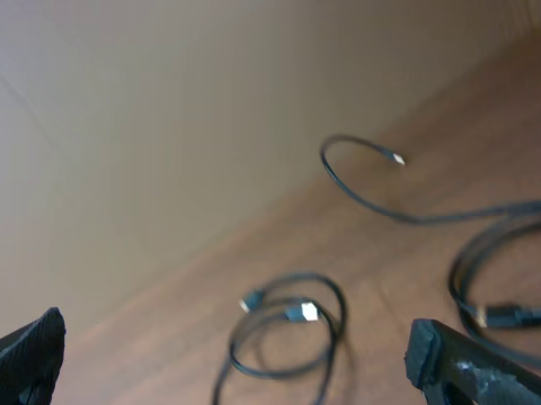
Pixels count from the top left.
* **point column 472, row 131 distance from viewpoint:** 49 cm
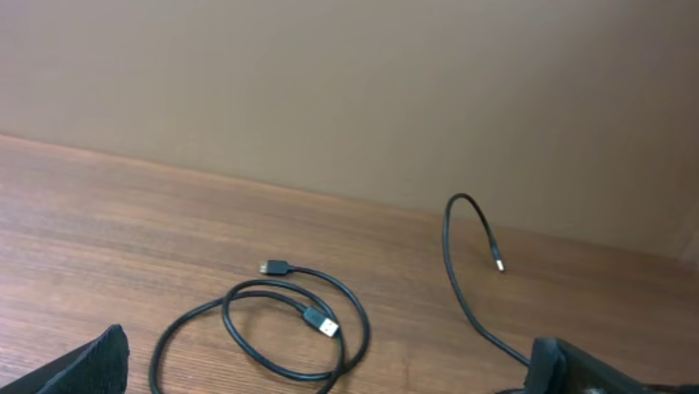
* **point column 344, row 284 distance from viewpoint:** 44 cm
